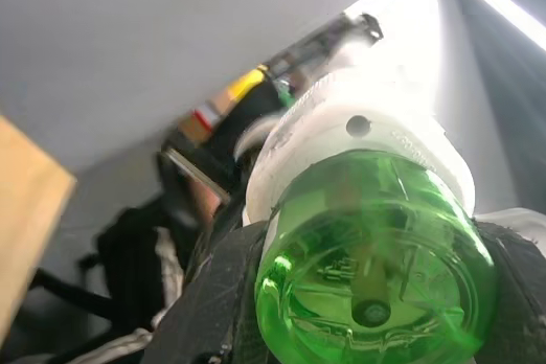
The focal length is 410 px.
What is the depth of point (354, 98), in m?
0.097
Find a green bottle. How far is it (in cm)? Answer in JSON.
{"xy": [376, 281], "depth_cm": 7.3}
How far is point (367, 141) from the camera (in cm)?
9.7
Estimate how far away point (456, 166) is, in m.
0.101
